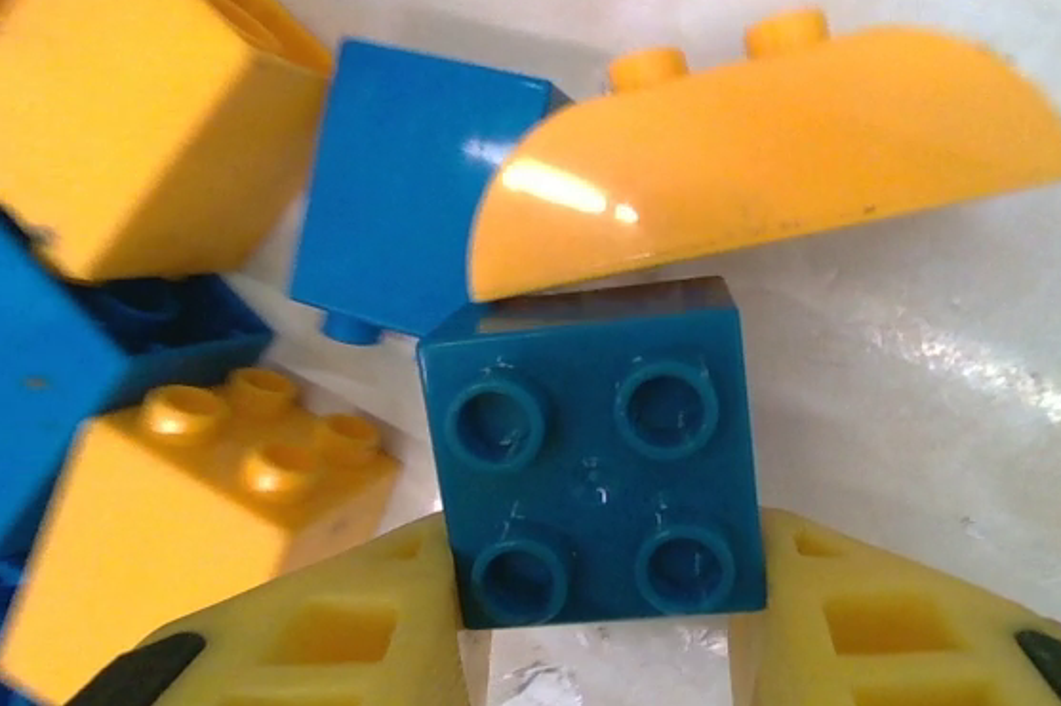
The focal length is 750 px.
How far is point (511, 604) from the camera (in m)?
0.077
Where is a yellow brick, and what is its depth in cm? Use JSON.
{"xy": [157, 84], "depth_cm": 9.2}
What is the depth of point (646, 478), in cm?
7.5
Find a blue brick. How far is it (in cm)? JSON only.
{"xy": [591, 421], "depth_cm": 7.5}
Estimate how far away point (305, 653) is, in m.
0.068
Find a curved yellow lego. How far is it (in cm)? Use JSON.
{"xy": [812, 136], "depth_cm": 7.6}
